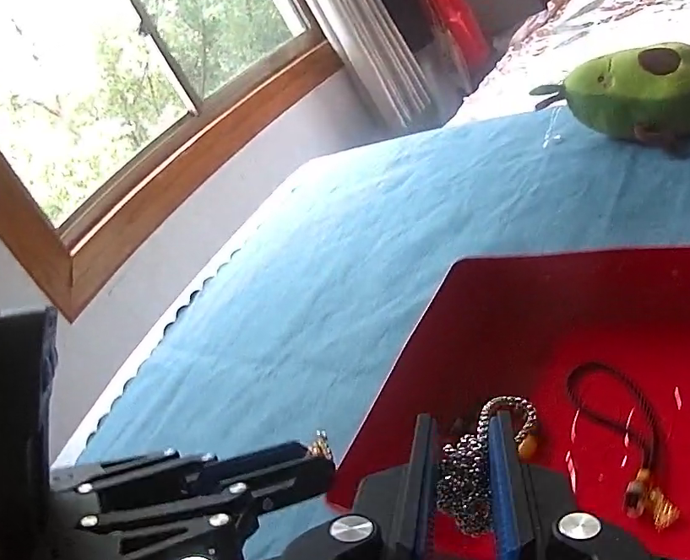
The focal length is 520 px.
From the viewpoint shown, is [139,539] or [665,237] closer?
[139,539]

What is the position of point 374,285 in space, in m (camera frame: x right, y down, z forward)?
(0.033, 0.006, 0.588)

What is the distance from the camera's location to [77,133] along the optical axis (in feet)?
4.849

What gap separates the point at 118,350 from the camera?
1.469m

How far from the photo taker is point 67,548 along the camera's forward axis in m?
0.137

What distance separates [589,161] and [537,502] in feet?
1.796

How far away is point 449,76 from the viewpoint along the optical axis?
2.355 meters

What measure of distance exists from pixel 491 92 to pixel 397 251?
1451 millimetres

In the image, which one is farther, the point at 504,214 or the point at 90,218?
the point at 90,218

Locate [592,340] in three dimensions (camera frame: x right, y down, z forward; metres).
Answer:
(0.187, 0.046, 0.361)

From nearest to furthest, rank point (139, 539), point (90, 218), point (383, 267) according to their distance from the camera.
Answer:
point (139, 539) → point (383, 267) → point (90, 218)

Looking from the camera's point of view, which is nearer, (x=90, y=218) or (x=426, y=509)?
(x=426, y=509)

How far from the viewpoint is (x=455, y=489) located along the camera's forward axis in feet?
0.405

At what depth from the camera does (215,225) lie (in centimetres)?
171.4

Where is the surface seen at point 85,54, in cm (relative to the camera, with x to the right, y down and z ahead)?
(-90.7, -73.7, 146.7)

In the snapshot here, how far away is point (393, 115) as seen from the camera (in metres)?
2.128

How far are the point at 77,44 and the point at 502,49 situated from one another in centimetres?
192.8

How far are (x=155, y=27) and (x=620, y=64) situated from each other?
5.443 feet

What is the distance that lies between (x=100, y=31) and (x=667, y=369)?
1.846m

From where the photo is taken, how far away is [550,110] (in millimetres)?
701

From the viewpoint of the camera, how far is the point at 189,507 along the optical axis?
17.3 centimetres

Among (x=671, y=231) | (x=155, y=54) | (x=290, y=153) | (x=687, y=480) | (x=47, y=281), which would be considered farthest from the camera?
(x=290, y=153)

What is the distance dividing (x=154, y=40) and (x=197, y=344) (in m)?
1.383
